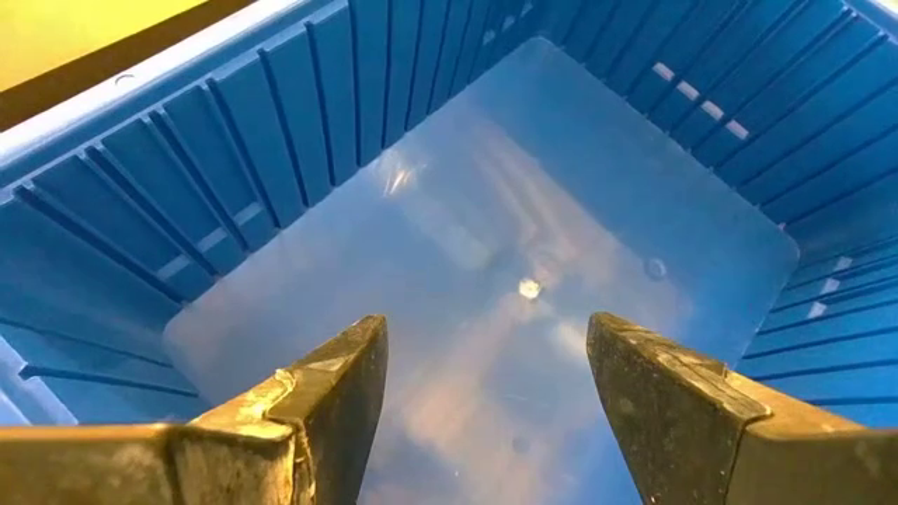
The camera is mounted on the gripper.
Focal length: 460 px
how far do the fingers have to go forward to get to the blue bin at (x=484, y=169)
~28.9 cm
